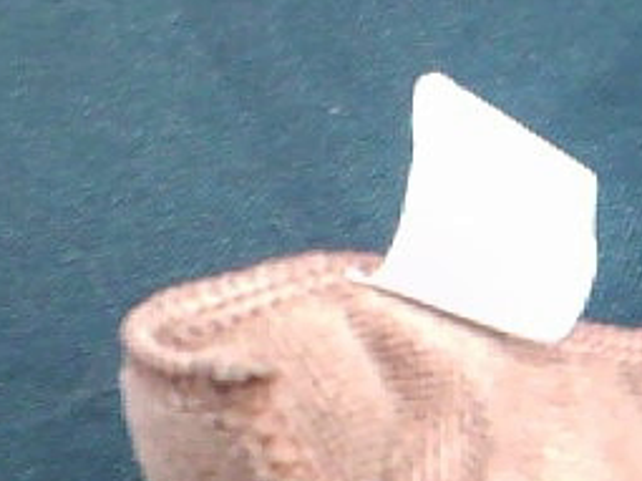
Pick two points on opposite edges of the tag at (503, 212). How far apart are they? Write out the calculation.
Actual size ≈ 4.5 cm
Endpoints: (406, 184), (595, 239)
Apparent size = sqrt((595 - 406)^2 + (239 - 184)^2) = 197 px
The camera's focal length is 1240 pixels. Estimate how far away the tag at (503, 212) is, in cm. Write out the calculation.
Distance from the camera = focal length * actual size / apparent size = 1240 * 4.5 / 197 = 28.3 cm
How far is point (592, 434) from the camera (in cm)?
22.9
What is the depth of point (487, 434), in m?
0.22
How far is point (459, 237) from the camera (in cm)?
27.3
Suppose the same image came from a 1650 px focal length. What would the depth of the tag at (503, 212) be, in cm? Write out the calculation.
Distance from the camera = focal length * actual size / apparent size = 1650 * 4.5 / 197 = 37.7 cm
